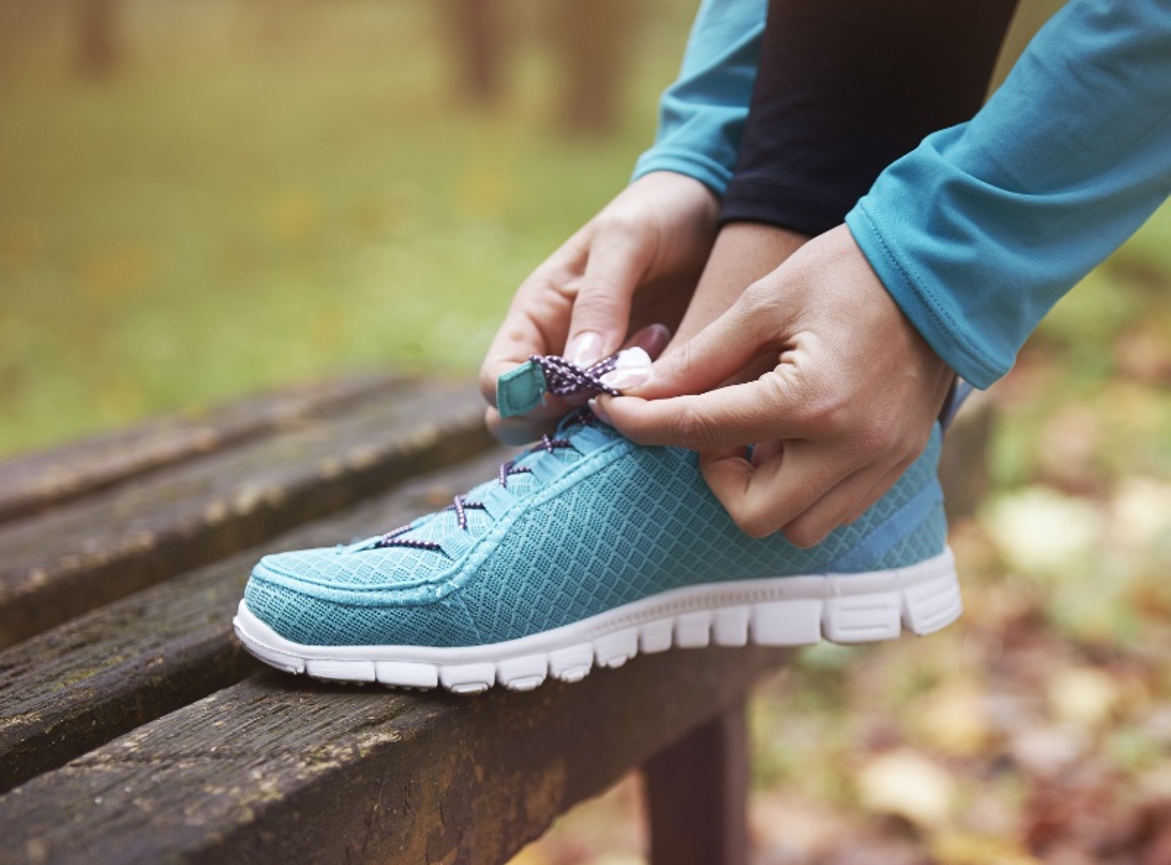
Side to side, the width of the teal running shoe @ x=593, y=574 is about 4 inches.
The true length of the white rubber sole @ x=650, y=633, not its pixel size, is 10 inches.
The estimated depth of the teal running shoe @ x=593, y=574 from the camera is 24 inches.
